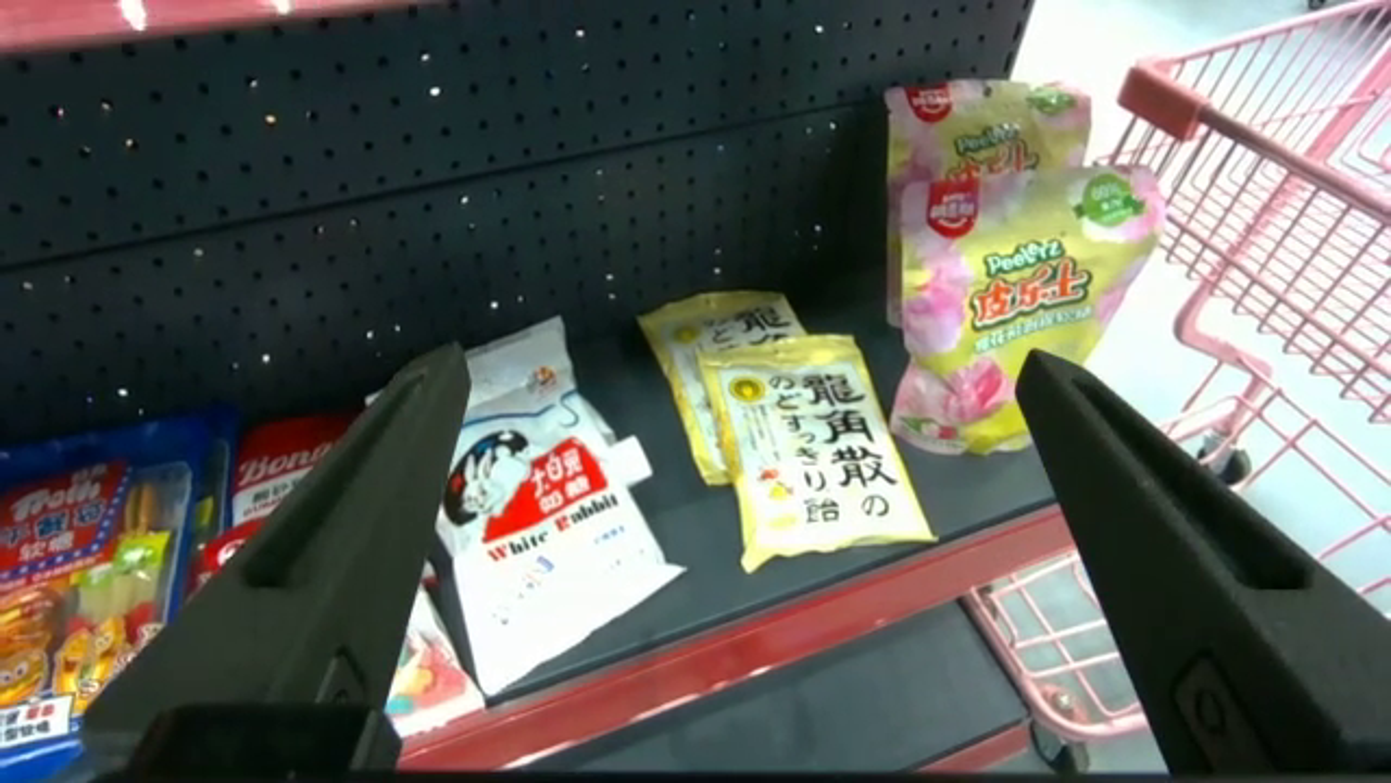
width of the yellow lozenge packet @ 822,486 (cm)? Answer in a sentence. The span of the yellow lozenge packet @ 822,486 from edge to edge is 12.0 cm.
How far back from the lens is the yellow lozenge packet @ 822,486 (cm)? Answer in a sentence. Looking through the camera, the yellow lozenge packet @ 822,486 is about 48.2 cm away.
